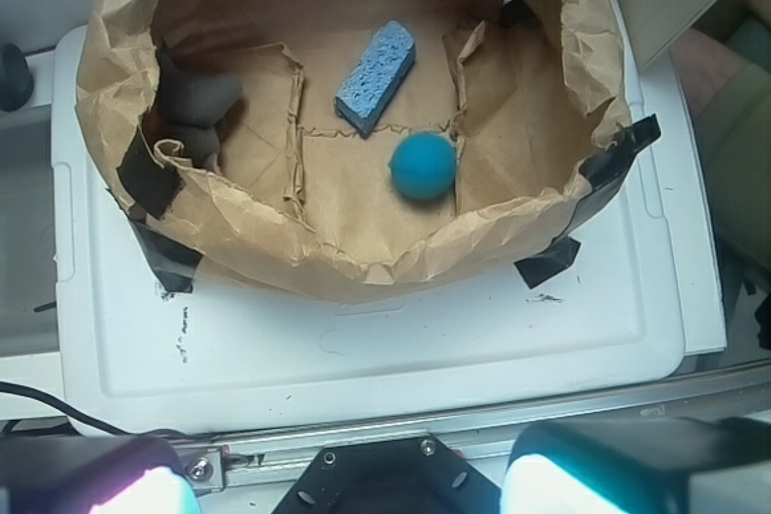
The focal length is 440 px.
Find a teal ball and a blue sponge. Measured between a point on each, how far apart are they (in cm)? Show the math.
Teal ball: at (422, 164), depth ≈ 27.4 cm
Blue sponge: at (369, 89), depth ≈ 27.9 cm
Difference across the image ≈ 6.0 cm
Depth difference = 27.9 - 27.4 = 0.5 cm
Total distance = √(difference across the image² + depth difference²) = √(6.0² + 0.5²) = 6.0 cm
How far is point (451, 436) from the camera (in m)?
0.280
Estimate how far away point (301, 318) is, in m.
0.288
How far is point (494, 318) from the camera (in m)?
0.285
